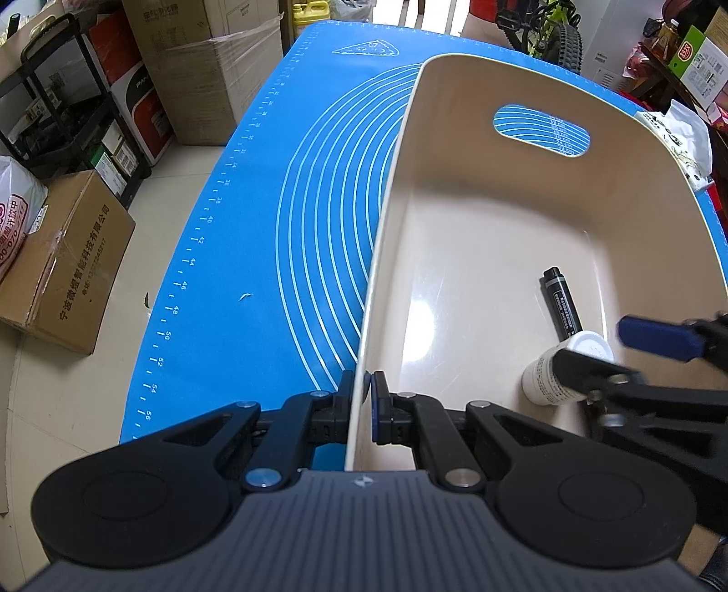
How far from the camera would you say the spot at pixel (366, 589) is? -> approx. 32mm
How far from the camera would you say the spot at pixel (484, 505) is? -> approx. 48mm
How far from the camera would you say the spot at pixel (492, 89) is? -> approx. 188mm
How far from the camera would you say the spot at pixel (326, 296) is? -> approx. 229mm
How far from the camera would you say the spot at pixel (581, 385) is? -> approx. 135mm
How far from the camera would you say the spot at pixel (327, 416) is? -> approx. 98mm
